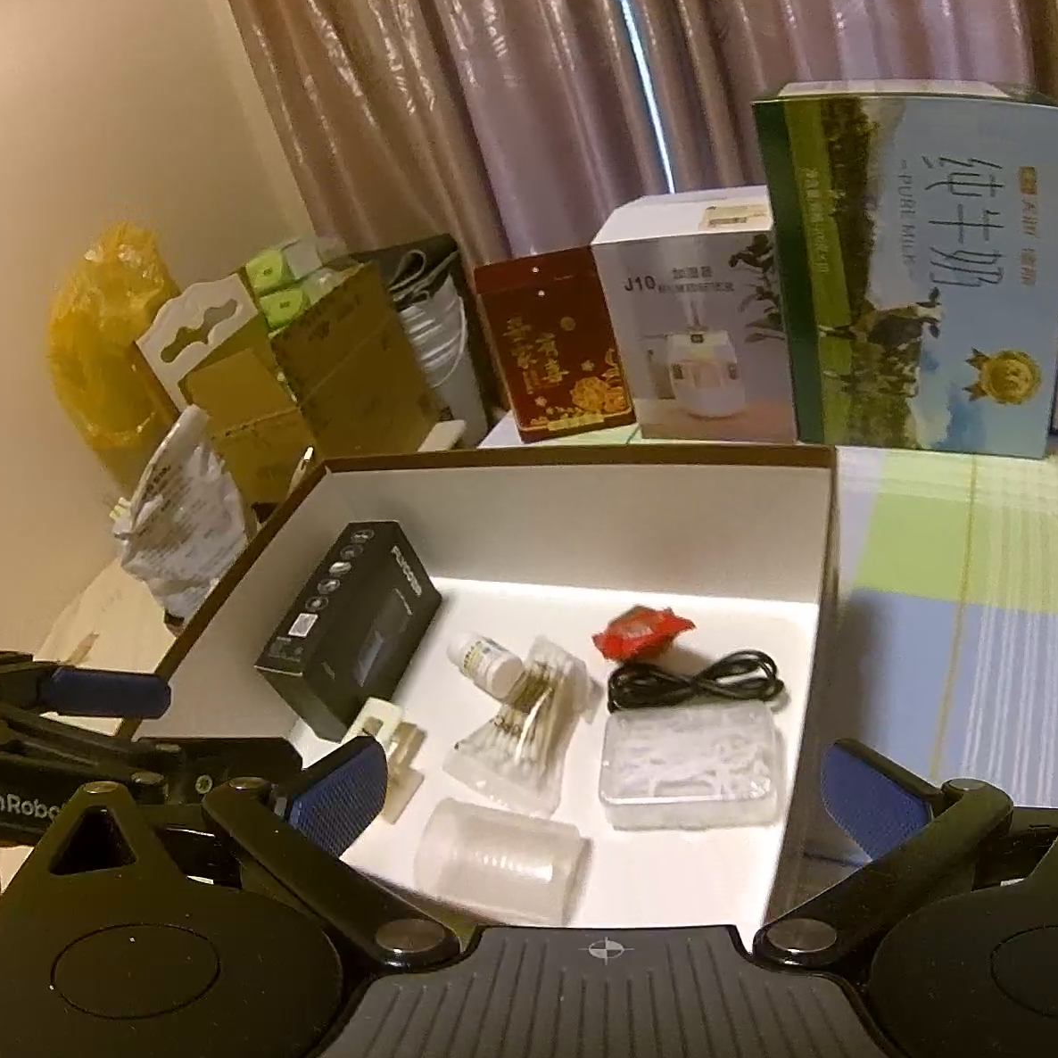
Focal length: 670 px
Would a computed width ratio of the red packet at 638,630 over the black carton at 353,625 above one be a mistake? yes
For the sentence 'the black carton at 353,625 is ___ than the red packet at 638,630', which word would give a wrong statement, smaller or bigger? smaller
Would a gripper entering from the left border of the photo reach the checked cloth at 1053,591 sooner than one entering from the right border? no
